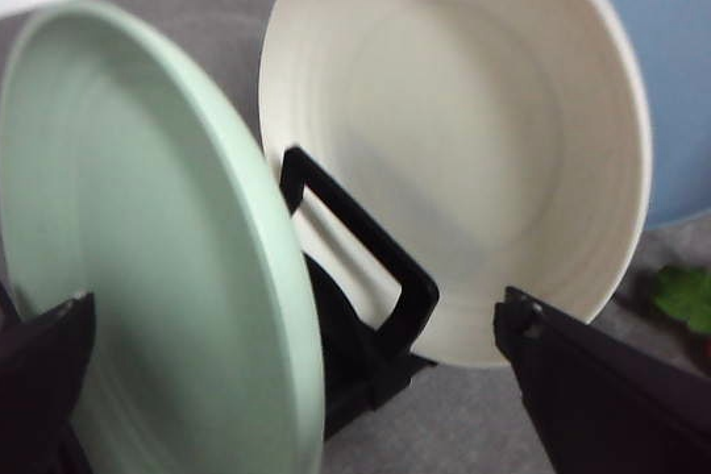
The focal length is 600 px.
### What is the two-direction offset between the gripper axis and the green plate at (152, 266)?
51 mm left and 27 mm down.

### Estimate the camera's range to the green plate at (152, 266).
209 mm.

